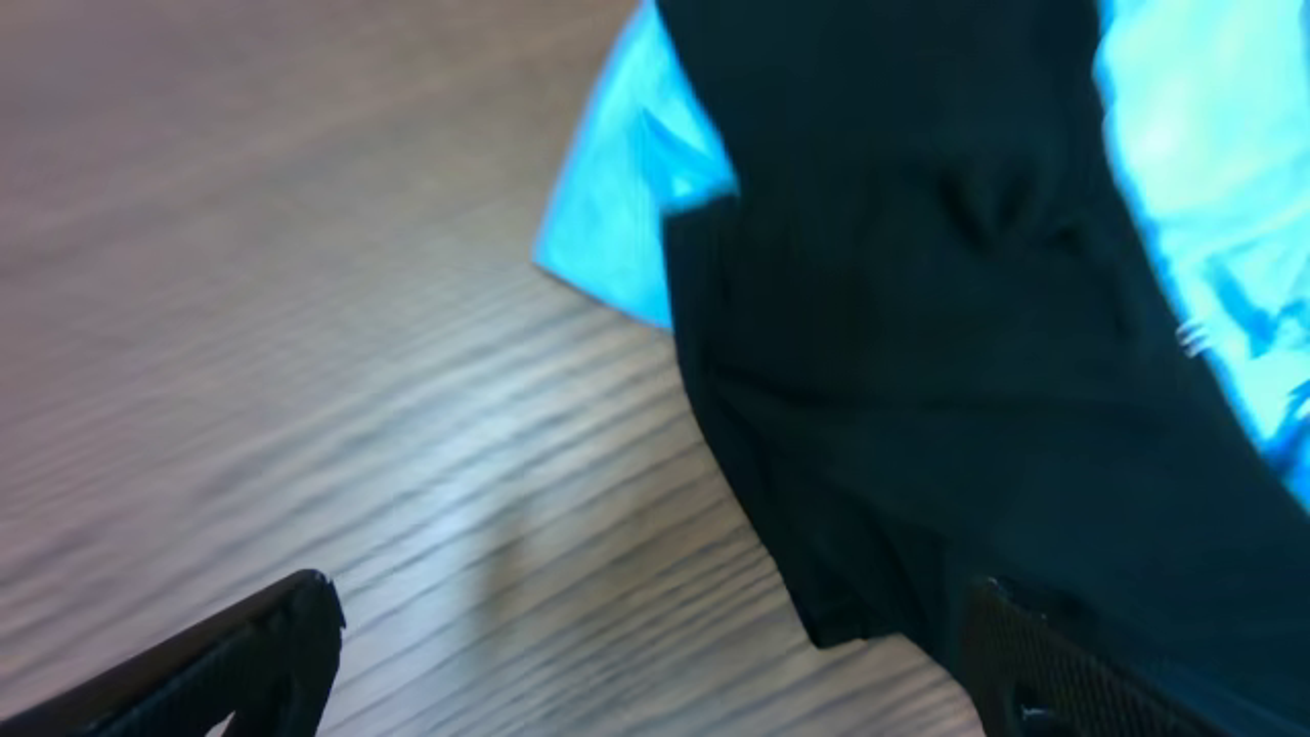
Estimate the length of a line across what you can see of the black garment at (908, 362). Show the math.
Real span ≈ 18.6 cm
Opposite edges: (680, 362), (1202, 362)
Span in the image = 1202 - 680 = 522 px
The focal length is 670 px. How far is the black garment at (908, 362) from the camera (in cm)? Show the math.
Depth = focal length · real span / span in the image = 670 · 18.6 / 522 = 23.9 cm
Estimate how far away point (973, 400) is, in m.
0.23
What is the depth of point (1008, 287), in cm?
23.1
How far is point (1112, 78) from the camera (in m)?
0.25
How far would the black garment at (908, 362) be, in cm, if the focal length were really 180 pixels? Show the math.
Depth = focal length · real span / span in the image = 180 · 18.6 / 522 = 6.4 cm
